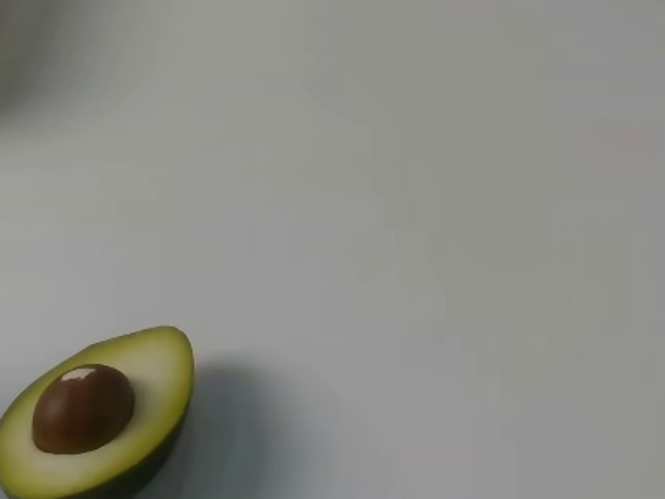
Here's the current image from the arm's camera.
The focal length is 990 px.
The image puts point (404, 252) at a depth of 47.1cm.
The distance between the lens and point (613, 33) is 57.8cm.
Judging by eye, point (578, 185) is 50.2cm from the camera.
When point (570, 63) and point (578, 272) are compared by distance to the camera, the closer is point (578, 272).
